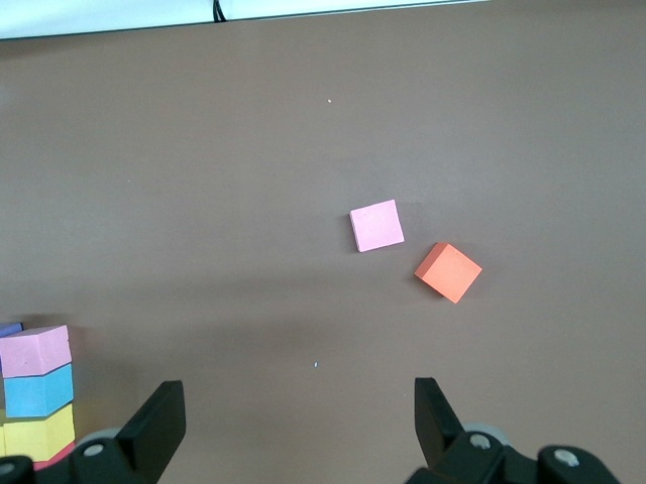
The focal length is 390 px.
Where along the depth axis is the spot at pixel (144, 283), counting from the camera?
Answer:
62.0 centimeters
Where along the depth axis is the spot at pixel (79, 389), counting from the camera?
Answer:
63.2 centimeters
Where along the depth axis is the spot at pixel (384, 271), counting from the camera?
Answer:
60.2 centimeters
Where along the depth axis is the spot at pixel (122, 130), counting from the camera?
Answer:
61.4 centimeters
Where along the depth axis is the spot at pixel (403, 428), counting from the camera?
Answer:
60.9 centimeters
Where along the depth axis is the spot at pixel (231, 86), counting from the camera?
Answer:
60.3 centimeters
